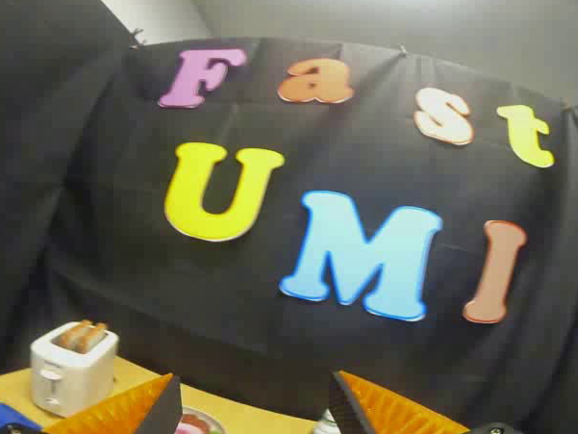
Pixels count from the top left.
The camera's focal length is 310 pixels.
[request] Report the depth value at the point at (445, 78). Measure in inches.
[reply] 28.5 in, roughly.
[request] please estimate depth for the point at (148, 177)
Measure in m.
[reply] It's 0.808 m away.
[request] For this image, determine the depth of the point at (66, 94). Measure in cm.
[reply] Looks like 74.3 cm.
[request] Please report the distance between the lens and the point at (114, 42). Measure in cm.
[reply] The camera is 85.5 cm from the point at (114, 42).
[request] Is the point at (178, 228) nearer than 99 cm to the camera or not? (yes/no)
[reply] yes
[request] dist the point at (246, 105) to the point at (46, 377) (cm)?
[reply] They're about 83.9 cm apart.
